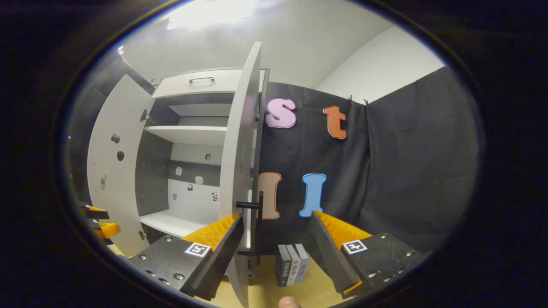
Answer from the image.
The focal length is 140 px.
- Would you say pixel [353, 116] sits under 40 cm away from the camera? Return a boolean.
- false
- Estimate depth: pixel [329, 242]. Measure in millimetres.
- 78 mm
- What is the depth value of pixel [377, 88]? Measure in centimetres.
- 68.4 cm
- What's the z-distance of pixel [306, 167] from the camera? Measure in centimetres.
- 75.0 cm
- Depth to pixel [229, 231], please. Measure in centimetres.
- 10.2 cm
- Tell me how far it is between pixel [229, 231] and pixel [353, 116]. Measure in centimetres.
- 100.0 cm
